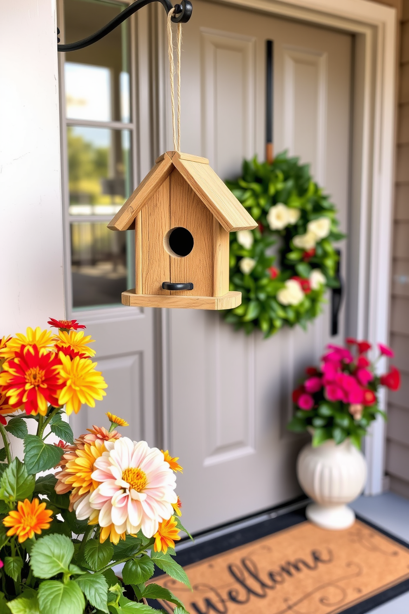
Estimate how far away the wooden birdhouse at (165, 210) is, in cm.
103.4
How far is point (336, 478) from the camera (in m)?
2.215
